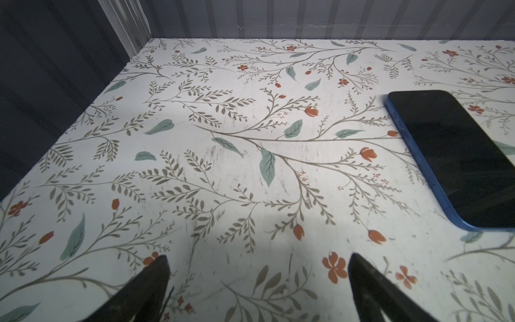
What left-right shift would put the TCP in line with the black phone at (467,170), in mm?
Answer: 180 millimetres to the right
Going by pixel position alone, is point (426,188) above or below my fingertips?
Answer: above
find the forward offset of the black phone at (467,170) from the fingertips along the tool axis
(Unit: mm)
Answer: 72 millimetres
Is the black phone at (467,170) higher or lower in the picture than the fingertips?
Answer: higher
